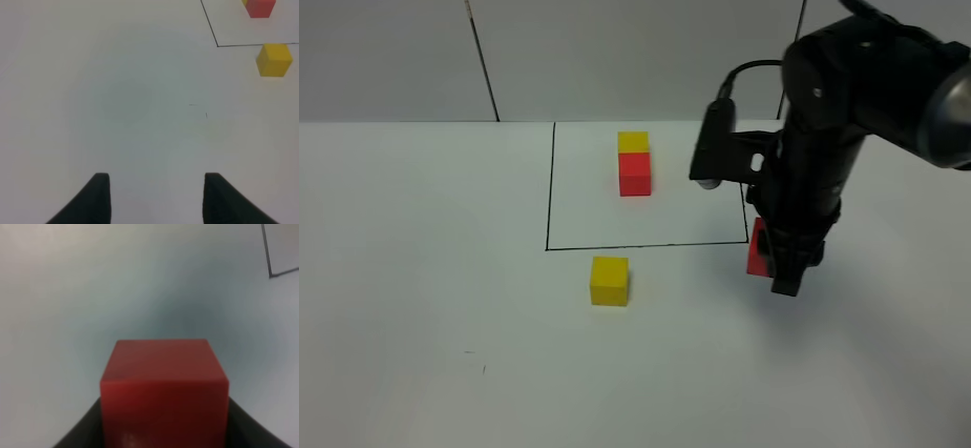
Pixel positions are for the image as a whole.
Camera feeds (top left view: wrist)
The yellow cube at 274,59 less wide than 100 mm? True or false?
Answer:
true
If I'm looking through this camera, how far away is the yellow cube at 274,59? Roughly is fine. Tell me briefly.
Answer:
Depth: 386 mm.
